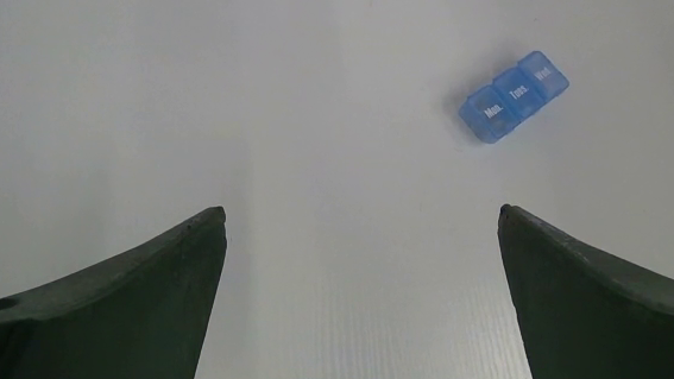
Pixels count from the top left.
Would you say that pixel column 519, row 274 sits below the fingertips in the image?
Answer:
yes
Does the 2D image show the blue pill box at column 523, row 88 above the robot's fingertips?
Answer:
yes
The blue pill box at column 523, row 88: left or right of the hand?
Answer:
right
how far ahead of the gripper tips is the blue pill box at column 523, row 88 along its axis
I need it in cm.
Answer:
18.5
